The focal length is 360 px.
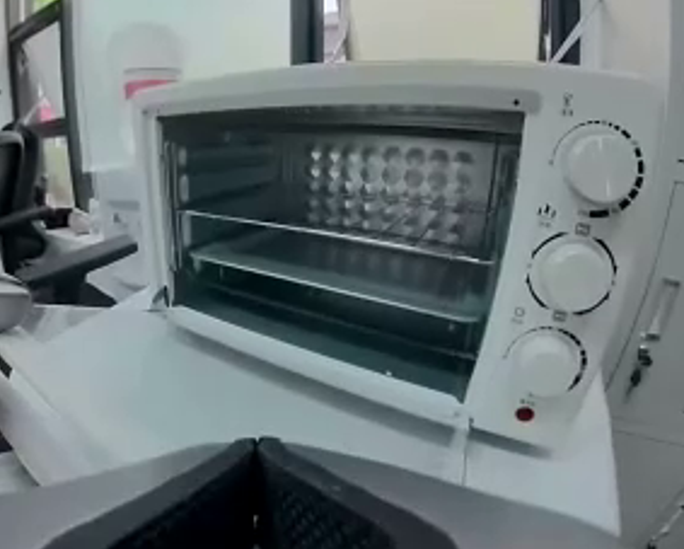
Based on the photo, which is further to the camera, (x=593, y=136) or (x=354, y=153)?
(x=354, y=153)

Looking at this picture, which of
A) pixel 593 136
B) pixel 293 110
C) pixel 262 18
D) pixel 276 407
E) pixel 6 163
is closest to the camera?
pixel 593 136

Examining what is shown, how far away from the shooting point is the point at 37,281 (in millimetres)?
479

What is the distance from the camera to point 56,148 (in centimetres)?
203.2

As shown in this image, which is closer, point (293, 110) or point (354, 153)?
point (293, 110)

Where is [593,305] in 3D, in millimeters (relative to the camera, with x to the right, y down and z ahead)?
(152, 19, 208)

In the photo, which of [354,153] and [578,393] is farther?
[354,153]

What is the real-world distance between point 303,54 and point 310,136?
3.087 feet

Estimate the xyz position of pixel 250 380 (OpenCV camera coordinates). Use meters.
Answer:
(-0.087, 0.105, 0.342)

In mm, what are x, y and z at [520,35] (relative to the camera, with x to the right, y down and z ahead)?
(663, -821, 1131)

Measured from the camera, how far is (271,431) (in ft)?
0.935

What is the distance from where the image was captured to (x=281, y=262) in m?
0.387

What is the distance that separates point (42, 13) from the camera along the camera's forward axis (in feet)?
5.194

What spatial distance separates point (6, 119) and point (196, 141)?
10.042ft

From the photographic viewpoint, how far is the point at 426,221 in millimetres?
491

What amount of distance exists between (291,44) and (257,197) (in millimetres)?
1041

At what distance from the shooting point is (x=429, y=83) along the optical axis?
0.212 metres

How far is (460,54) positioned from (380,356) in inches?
51.49

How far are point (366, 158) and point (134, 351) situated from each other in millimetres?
380

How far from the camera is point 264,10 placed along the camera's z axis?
1258mm

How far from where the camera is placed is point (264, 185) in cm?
50.0

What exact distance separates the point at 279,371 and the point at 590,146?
0.314 meters

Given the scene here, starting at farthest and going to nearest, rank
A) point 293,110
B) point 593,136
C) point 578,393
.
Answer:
point 293,110
point 578,393
point 593,136
